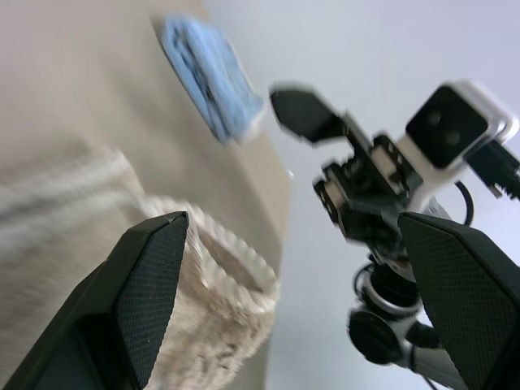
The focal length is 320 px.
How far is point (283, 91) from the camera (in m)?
0.219
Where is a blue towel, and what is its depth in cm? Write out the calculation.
Position in the image: (203, 58)
Edge pixels: (178, 17), (250, 137)
Span in the image = √((250 − 178)² + (137 − 17)²) = 140 px
True span ≈ 16.6 cm
Distance = focal length × true span ÷ span in the image = 320 × 16.6 ÷ 140 = 37.9 cm
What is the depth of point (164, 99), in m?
0.335
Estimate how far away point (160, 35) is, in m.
0.393
